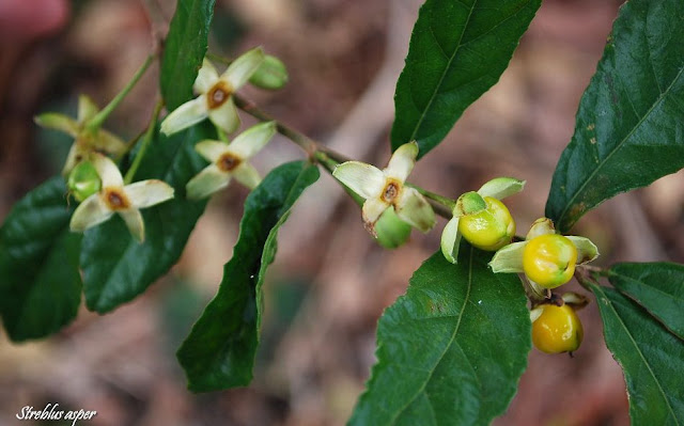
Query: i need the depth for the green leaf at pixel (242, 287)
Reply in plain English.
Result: Somewhere near 11.9 centimeters.
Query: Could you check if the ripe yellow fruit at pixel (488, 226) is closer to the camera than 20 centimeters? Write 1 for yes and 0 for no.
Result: 1
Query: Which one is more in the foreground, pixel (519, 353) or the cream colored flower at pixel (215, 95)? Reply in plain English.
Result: That's pixel (519, 353).
